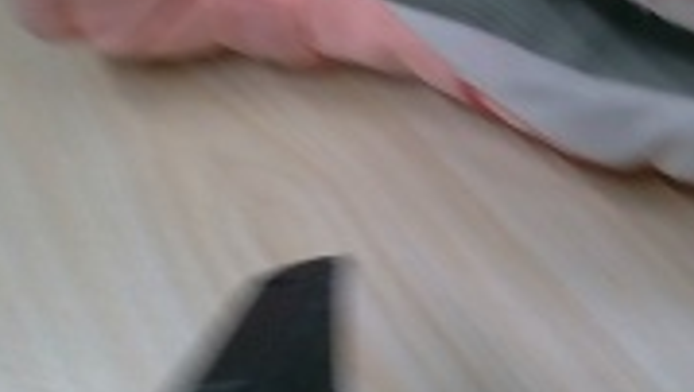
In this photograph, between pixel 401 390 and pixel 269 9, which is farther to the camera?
pixel 269 9

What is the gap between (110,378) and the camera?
0.164 metres

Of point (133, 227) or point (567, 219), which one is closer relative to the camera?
point (567, 219)

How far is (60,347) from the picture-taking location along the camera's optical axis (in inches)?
6.72

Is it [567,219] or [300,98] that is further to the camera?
[300,98]

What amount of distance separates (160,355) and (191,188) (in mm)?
37

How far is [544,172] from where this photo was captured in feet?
0.535

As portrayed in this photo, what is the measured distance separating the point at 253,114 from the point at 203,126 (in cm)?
1.2

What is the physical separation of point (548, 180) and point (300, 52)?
0.059 metres

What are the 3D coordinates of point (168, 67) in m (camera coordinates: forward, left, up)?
(0.205, 0.040, 0.029)

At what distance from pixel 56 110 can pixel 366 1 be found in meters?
0.083

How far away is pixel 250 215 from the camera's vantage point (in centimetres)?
17.6

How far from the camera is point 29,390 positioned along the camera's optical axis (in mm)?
167

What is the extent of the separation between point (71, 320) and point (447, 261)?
76 mm

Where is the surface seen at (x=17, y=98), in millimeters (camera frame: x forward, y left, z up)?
(212, 76, 22)

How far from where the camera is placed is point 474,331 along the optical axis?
0.149 m

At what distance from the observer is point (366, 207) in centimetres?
17.0

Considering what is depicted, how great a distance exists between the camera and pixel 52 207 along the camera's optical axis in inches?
7.51

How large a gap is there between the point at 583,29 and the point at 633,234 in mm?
39

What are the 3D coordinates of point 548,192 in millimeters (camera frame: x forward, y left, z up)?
(161, -39, 1)

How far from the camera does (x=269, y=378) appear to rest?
7.1cm
